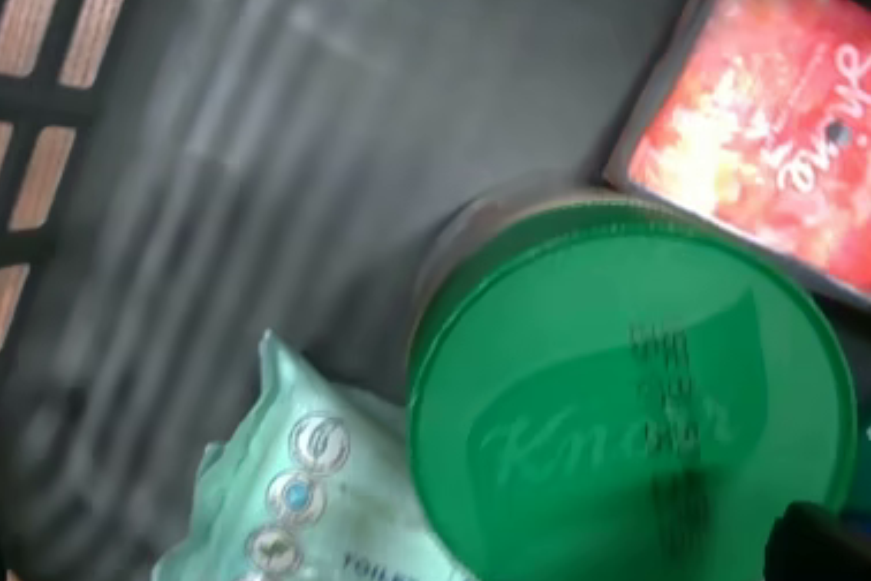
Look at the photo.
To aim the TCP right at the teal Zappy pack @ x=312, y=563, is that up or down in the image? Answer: Direction: down.
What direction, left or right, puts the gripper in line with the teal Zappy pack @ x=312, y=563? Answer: My answer: left.
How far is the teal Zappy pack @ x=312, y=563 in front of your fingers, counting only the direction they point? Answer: About 5.9 cm.
